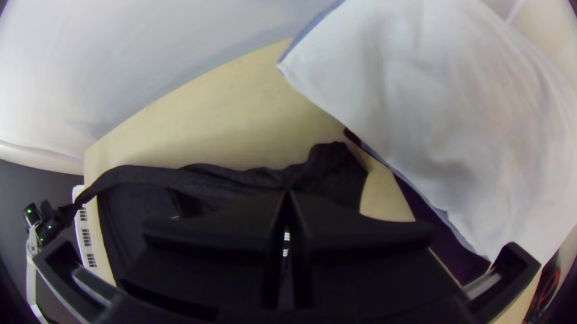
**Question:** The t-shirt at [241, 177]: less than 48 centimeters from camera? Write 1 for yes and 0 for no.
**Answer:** 1

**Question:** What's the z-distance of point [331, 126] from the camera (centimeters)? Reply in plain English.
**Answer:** Roughly 20.5 centimeters from the viewpoint.

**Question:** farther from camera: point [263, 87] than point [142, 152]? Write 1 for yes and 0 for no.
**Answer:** 0

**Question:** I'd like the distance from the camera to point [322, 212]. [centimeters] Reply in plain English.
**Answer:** About 6.3 centimeters.

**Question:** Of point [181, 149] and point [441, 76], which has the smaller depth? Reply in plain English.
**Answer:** That's point [441, 76].

